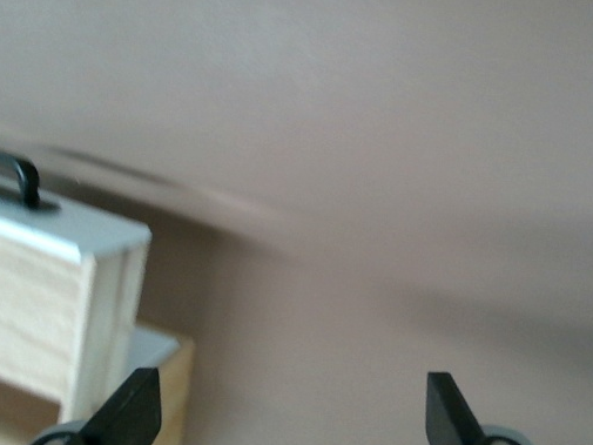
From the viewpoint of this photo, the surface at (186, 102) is 460 mm away.
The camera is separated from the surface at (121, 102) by 483 mm.
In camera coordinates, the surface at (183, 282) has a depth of 508 mm.
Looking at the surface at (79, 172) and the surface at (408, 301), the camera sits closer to the surface at (408, 301).
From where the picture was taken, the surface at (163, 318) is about 527 mm away.
